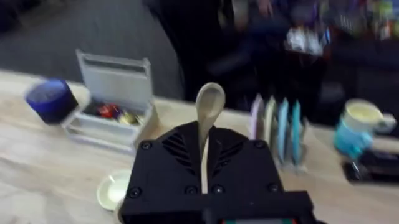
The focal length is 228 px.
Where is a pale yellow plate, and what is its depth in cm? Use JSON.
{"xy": [113, 187], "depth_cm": 43.9}
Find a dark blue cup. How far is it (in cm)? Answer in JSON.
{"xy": [52, 99], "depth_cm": 54.4}
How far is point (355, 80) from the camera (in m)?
1.064
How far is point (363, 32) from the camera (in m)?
1.027
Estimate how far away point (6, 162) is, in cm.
50.4
